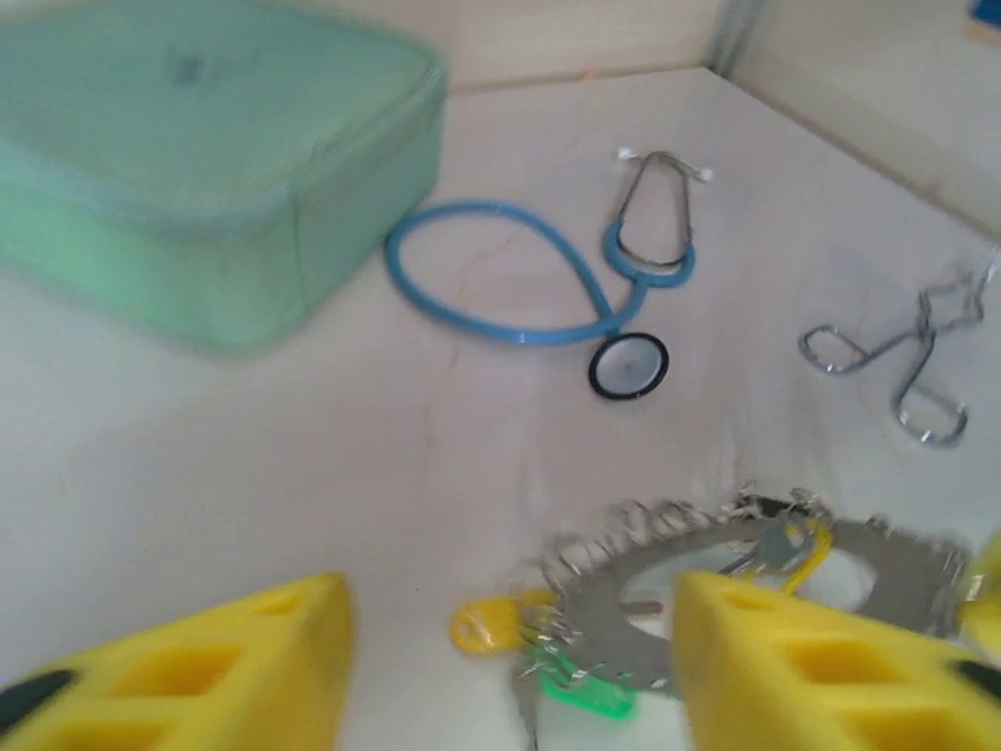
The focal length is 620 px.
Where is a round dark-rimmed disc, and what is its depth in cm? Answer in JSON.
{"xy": [631, 363], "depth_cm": 35.6}
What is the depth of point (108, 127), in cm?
30.0
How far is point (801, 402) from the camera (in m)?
0.368
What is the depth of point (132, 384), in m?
0.307
